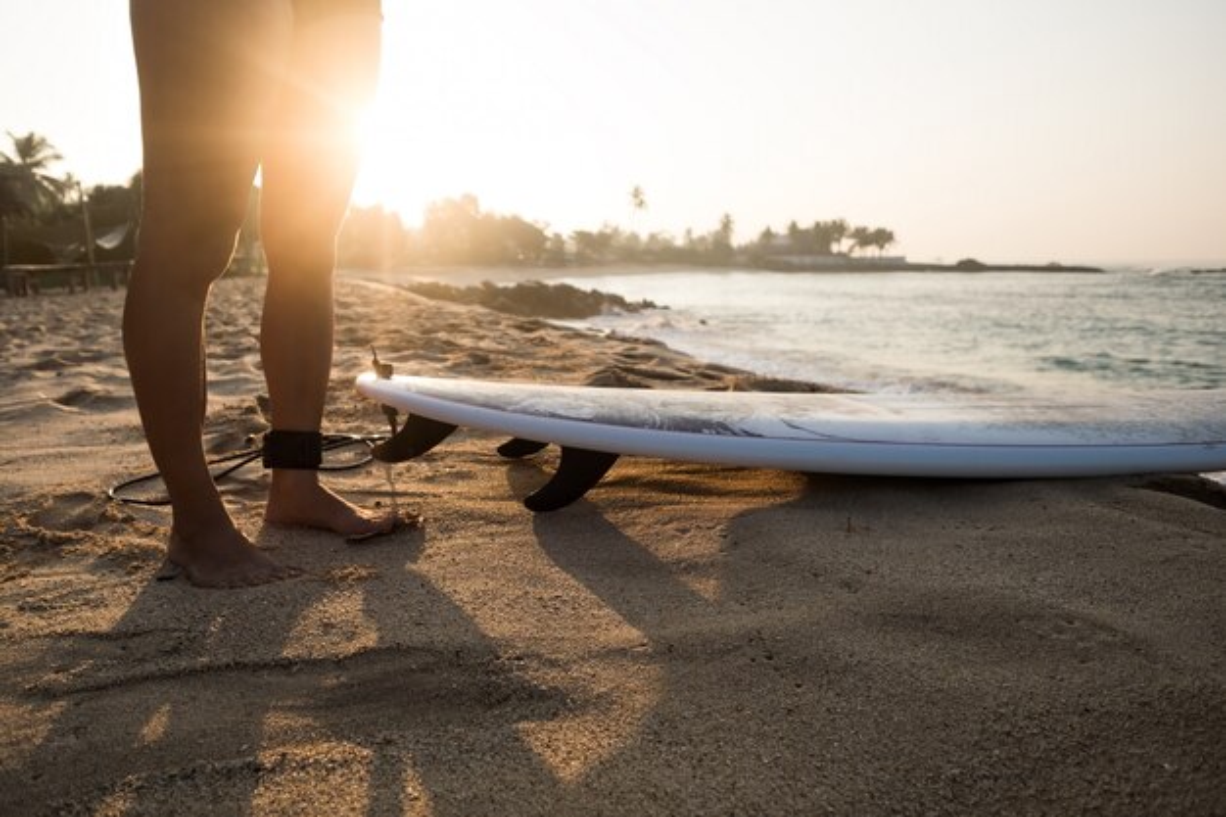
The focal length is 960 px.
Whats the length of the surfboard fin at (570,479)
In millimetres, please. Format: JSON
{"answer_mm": 135}
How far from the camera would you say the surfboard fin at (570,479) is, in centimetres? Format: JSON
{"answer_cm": 134.4}
